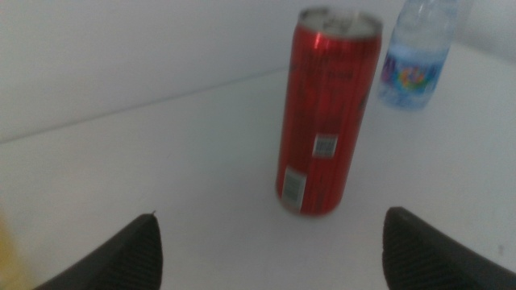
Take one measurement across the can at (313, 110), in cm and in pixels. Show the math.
True span: about 5.4 cm
Edges: (284, 107), (361, 117)
Apparent span = sqrt((361 - 284)^2 + (117 - 107)^2) = 78 px
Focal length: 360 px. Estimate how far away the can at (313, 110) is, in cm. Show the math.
Distance from the camera = focal length * true span / apparent span = 360 * 5.4 / 78 = 24.9 cm
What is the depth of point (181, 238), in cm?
27.7
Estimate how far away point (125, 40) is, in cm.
39.3
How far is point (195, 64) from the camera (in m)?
0.456
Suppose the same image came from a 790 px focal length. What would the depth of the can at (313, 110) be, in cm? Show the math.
Distance from the camera = focal length * true span / apparent span = 790 * 5.4 / 78 = 54.7 cm
